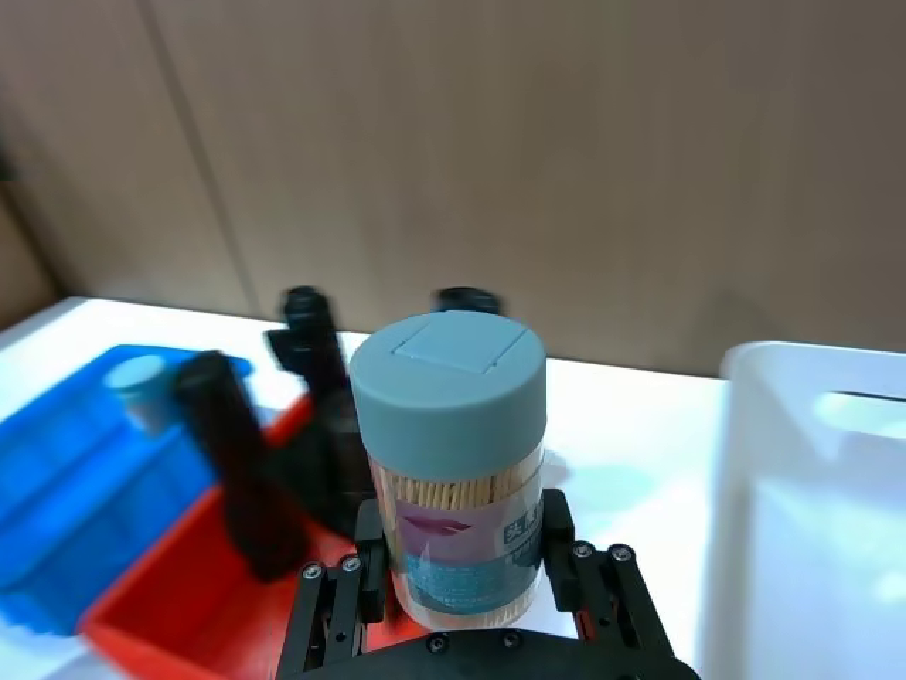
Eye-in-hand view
Query: Estimate the lid at (448,383)'s real width, not how big it looks in the image.
Result: 0.041 m
